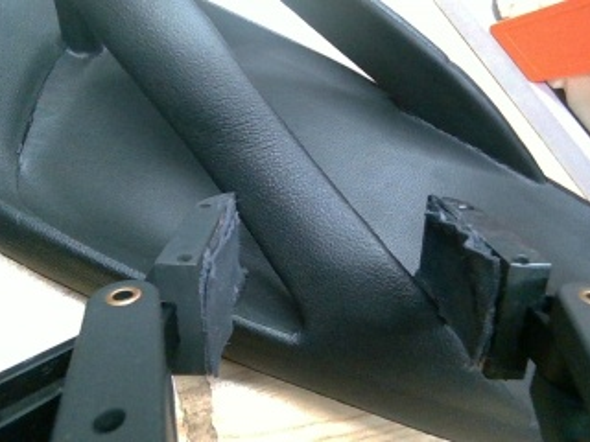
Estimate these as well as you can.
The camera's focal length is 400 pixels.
Which is the closer of the two, the surface at (377, 356) or the surface at (476, 69)?
Answer:
surface at (377, 356)
Looking at this photo, what's the depth of the surface at (329, 242)? (in inches) Number only.
Answer:
3.5
The surface at (358, 181): more than 10 inches from the lens or not?
Answer:
no
Check which of the surface at (257, 406) and the surface at (557, 17) is farther from the camera.
Answer:
surface at (557, 17)
Estimate how far from the lens the surface at (314, 406) is. (in inches) Number only.
Answer:
4.7
What is the distance between the surface at (476, 69) and the surface at (358, 181), measured point to point? (in inches) Number only.
Answer:
4.1
